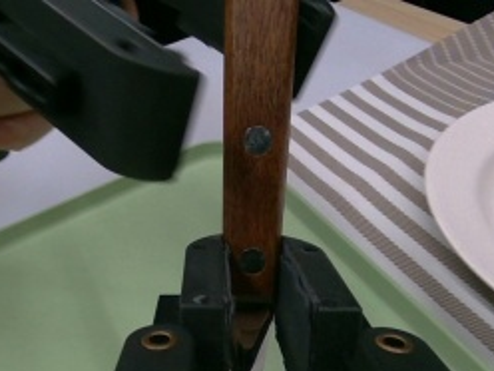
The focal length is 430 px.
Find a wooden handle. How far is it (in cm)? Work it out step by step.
Position in the image: (259, 26)
Edge pixels: (225, 150), (287, 151)
Apparent size = √((287 − 225)² + (151 − 150)²) = 62 px
True size ≈ 1.1 cm
Distance from the camera = focal length × true size / apparent size = 430 × 1.1 / 62 = 7.6 cm
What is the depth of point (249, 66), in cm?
7.4
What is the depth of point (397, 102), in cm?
35.9
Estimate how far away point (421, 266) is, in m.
0.248
